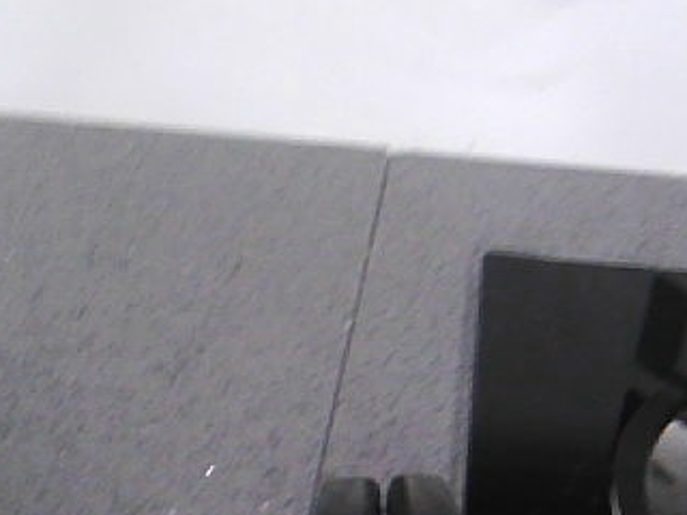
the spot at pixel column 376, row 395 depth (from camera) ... 18.8 in
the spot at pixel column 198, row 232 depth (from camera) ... 22.8 in
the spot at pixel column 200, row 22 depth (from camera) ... 24.6 in
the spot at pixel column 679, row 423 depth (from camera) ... 17.4 in
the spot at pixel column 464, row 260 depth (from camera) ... 22.2 in
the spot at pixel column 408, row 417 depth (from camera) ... 18.4 in
